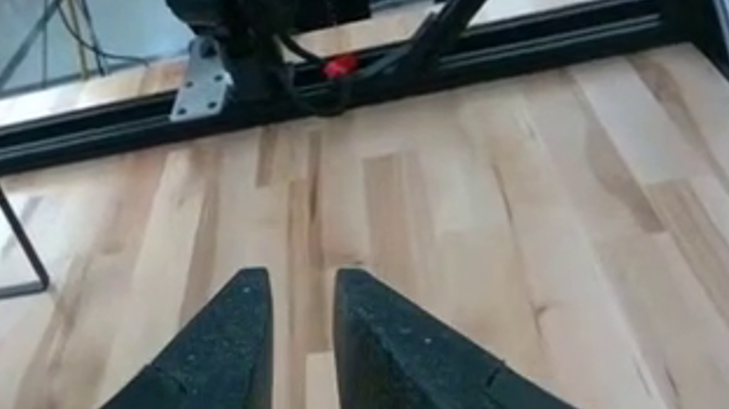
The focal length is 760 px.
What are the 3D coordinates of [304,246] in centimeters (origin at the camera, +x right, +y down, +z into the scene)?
(-4.4, 2.9, 53.6)

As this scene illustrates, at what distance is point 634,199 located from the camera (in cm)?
51.9

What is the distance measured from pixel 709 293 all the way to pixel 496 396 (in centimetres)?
41.4

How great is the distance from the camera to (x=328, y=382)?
43.7 centimetres

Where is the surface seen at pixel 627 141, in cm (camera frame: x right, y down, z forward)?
(18.1, -4.5, 57.0)

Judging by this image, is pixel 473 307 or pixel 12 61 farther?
pixel 12 61

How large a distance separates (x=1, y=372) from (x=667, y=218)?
439 millimetres

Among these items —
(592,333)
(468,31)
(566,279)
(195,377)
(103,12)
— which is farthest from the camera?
(103,12)

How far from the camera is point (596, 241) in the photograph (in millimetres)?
493

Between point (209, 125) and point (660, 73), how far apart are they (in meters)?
0.373

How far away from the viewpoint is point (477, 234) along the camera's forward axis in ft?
1.692

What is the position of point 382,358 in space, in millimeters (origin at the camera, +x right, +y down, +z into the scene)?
(1, 16, 82)

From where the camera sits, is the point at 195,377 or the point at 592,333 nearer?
the point at 195,377

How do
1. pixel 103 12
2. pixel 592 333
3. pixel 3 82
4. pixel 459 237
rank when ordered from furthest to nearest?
1. pixel 103 12
2. pixel 3 82
3. pixel 459 237
4. pixel 592 333

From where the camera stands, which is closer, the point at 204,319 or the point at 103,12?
the point at 204,319

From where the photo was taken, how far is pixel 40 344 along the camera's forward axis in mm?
498

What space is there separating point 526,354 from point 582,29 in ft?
1.161

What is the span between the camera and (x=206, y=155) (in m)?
0.655

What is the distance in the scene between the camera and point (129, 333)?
49.4 centimetres

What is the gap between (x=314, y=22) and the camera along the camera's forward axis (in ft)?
3.639

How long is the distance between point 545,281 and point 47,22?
11.961 feet

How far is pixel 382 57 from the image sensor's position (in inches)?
27.61

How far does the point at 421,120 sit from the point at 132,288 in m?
0.271
